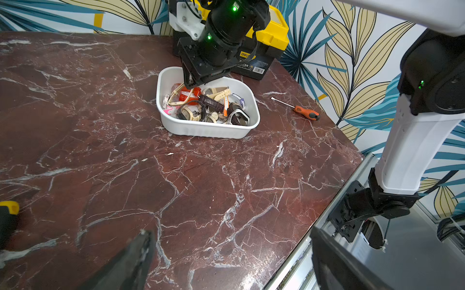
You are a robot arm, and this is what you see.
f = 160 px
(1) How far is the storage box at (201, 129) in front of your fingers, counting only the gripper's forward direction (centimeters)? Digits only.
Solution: 28.3
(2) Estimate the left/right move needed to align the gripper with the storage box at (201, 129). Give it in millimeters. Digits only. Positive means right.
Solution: -69
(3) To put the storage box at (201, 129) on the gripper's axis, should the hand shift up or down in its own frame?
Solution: down
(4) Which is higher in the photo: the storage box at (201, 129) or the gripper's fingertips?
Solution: the storage box at (201, 129)
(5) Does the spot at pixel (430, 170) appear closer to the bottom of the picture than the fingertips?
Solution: no
